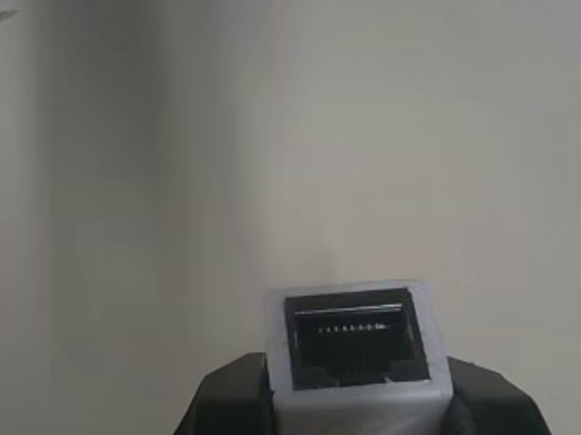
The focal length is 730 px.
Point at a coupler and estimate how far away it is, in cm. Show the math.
Pixel: (354, 391)
Edge pixels: (275, 410), (450, 398)
Size in the image = sqrt((450 - 275)^2 + (410 - 398)^2) = 175 px
True size ≈ 2.0 cm
Depth = focal length * true size / size in the image = 730 * 2.0 / 175 = 8.3 cm
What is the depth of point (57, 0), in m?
0.143
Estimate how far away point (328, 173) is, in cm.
13.3
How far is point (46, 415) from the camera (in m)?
0.118
